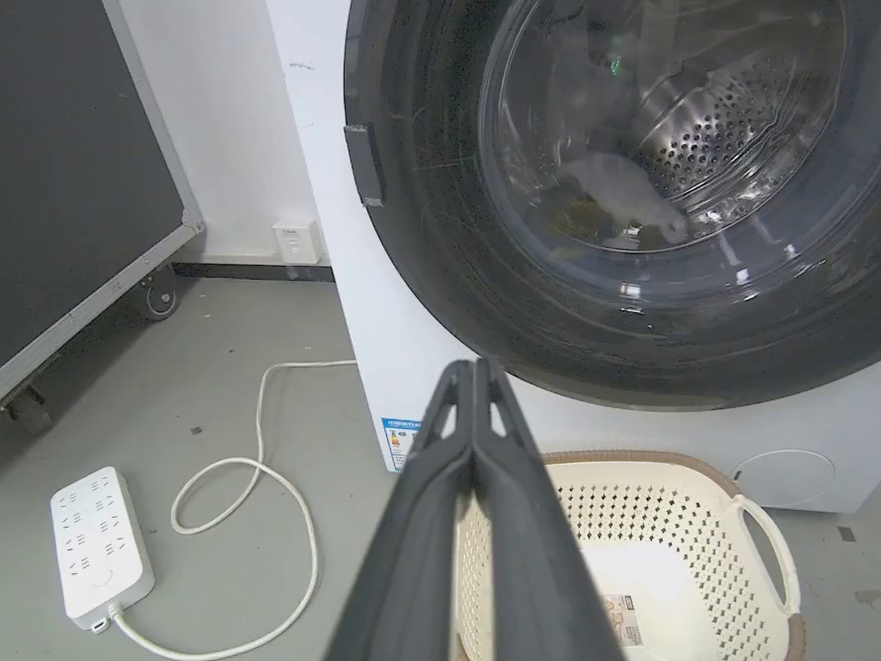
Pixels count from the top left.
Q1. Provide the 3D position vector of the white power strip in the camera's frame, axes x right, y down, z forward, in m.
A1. [-0.487, 0.281, 0.604]

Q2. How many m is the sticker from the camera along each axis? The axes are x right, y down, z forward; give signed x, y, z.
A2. [0.161, 0.293, 0.544]

